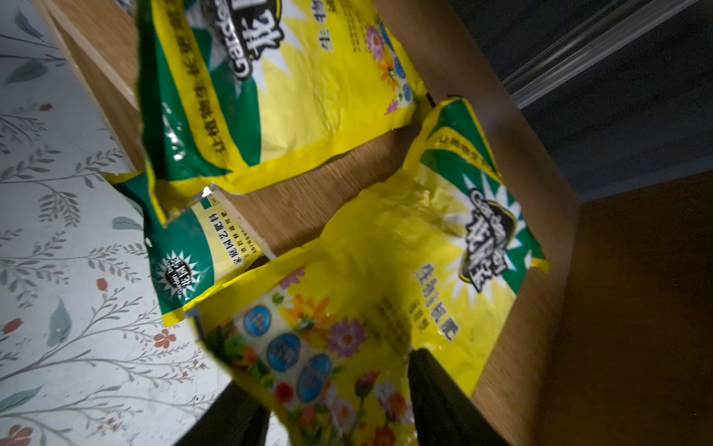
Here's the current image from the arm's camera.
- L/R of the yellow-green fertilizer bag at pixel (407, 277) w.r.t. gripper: right
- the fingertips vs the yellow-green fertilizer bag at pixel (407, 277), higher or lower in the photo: lower
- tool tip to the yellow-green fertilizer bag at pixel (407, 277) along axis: 1.3 cm
